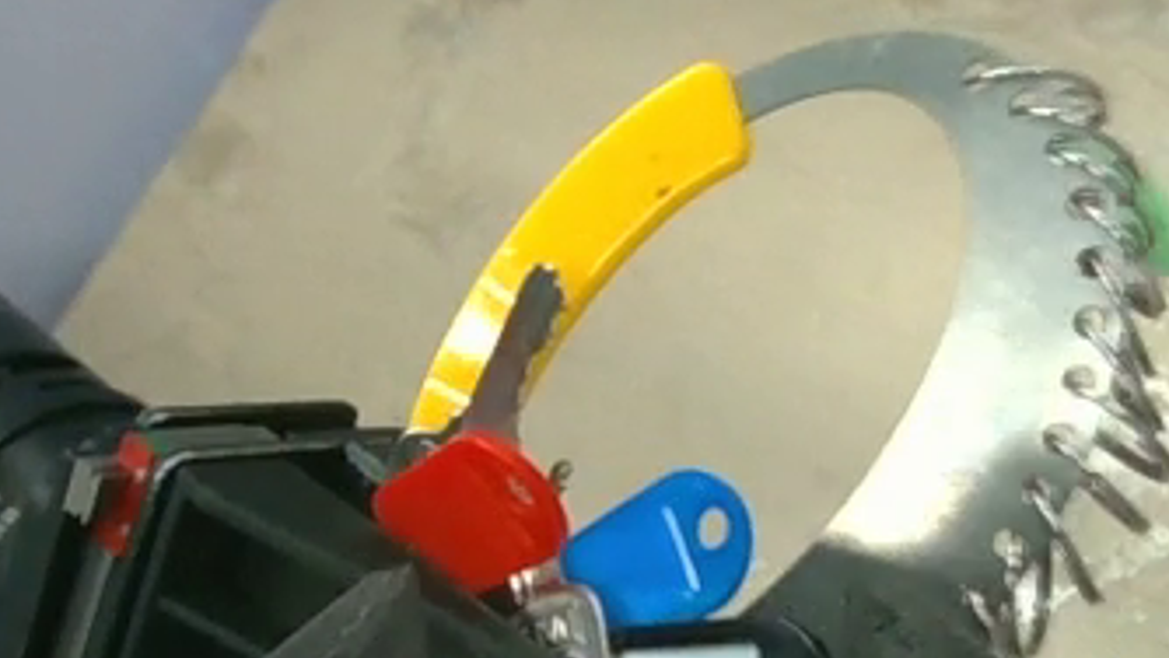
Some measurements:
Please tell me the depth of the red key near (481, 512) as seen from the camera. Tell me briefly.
Looks like 205 millimeters.
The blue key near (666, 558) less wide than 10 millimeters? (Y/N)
N
